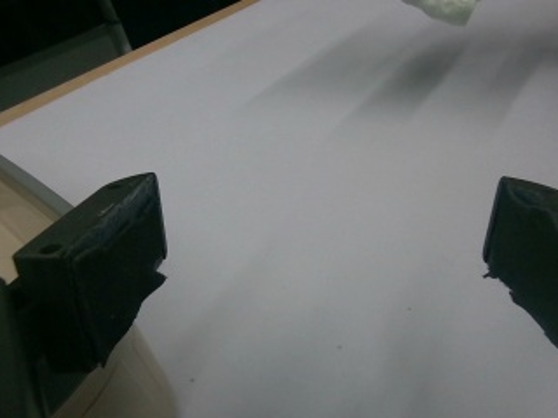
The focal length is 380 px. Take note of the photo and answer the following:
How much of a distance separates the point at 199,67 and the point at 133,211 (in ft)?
1.265

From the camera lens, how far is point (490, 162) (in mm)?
232

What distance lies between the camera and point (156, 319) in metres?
0.185

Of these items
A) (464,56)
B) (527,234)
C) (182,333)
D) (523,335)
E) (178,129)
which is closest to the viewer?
(527,234)

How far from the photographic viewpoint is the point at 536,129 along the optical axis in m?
0.250

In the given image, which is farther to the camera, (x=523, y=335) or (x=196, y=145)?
(x=196, y=145)

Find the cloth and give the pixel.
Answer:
(443, 7)

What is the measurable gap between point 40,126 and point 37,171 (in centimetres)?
9.2

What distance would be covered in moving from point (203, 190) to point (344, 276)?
118 millimetres

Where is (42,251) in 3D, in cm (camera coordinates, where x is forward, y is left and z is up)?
(6.6, 4.0, -0.7)

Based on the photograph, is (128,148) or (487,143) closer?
(487,143)

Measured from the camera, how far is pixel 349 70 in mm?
364

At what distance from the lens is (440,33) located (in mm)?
405

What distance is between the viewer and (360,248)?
0.648 feet

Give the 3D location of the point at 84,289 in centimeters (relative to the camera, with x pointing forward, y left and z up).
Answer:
(6.7, 3.3, -1.4)

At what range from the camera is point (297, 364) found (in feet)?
0.514

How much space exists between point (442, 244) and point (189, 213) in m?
0.150

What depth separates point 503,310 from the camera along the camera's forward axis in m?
0.159
